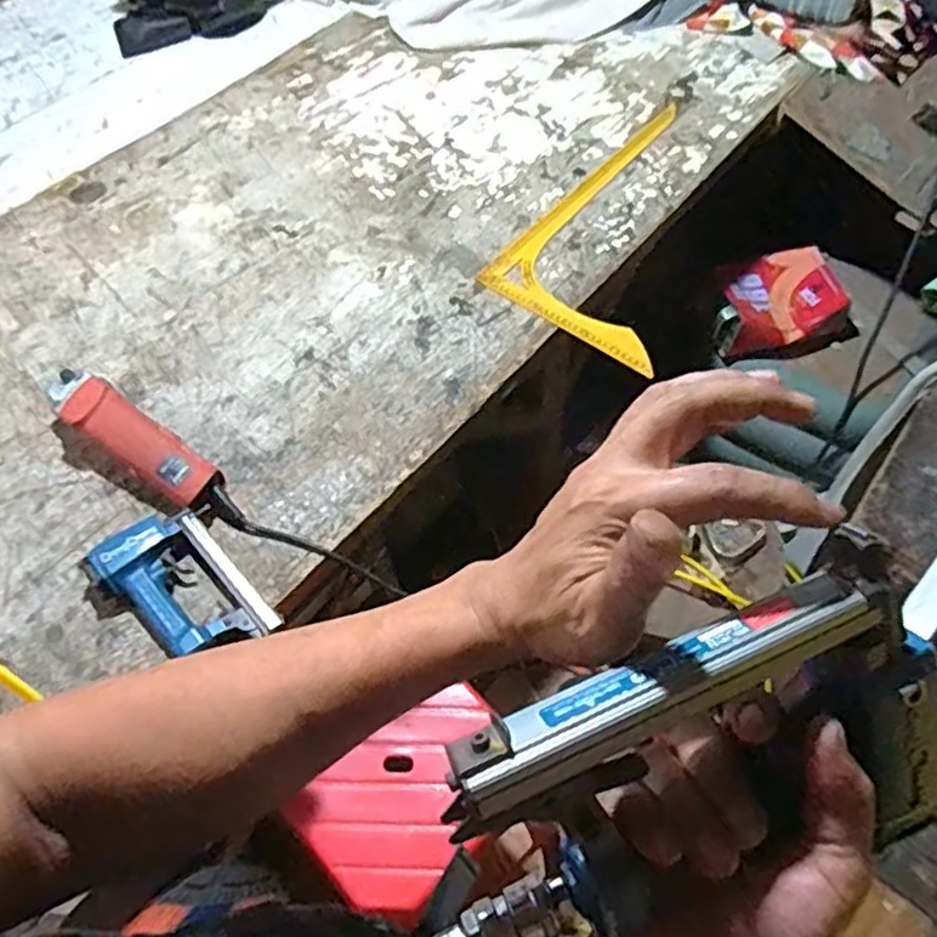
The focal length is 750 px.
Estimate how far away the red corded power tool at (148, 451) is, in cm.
88.6
